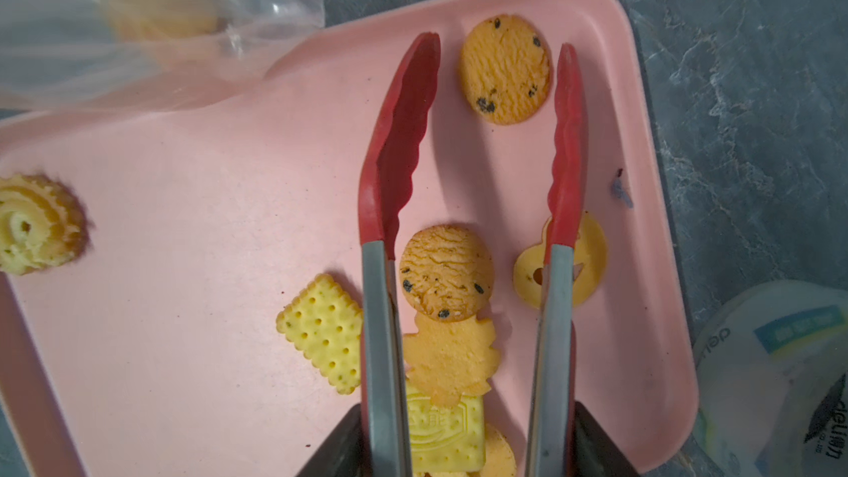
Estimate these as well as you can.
A person stands opposite the camera, facing it. Is 'reach right from the chocolate-chip cookie' the right advice for getting the tape roll?
no

If you stood behind the lens, would the tape roll be on your right compared to the chocolate-chip cookie?
yes

Sliding a ruler held flat across the picture from its top edge downward, which of the tape roll or the chocolate-chip cookie does the ruler reach first?
the chocolate-chip cookie

Would the pink tray located at (203,260) appear on the left or right if this photo were shown mirrored?
right

